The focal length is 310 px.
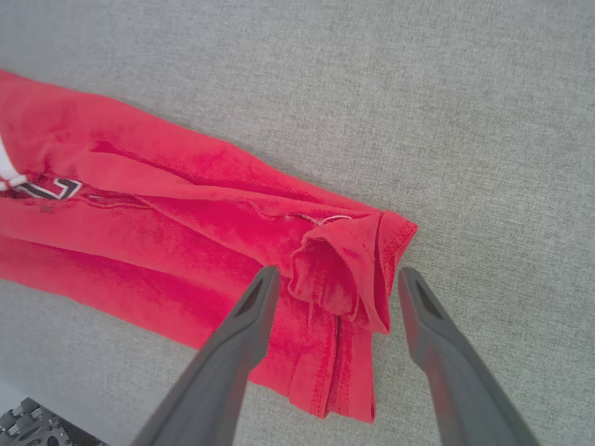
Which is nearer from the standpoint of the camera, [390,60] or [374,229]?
[374,229]

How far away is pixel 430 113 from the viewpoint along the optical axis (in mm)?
159

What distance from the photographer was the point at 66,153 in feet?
0.67

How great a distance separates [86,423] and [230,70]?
0.26m

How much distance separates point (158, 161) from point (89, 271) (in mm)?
84

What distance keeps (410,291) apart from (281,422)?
129mm

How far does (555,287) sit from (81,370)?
0.29 meters

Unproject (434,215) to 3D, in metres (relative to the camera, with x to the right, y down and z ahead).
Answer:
(0.071, -0.004, 0.153)

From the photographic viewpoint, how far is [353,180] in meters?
0.17

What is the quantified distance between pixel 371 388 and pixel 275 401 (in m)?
0.06

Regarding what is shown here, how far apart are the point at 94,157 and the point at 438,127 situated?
19.9 cm

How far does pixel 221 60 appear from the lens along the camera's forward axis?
20.0 centimetres

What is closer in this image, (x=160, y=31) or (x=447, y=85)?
(x=447, y=85)

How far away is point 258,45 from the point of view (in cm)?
19.4

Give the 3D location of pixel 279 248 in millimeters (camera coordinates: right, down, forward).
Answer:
(-9, 13, 152)

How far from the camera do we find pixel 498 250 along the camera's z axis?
143 millimetres

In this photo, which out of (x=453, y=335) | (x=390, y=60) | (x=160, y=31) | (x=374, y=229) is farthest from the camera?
(x=160, y=31)

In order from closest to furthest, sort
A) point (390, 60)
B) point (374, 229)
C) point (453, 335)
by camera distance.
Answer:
point (453, 335)
point (374, 229)
point (390, 60)

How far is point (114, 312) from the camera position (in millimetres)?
198

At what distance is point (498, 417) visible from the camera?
0.05m

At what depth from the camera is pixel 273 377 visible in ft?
0.53

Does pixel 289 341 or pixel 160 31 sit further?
pixel 160 31

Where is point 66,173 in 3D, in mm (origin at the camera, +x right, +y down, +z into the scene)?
(-144, -31, 206)
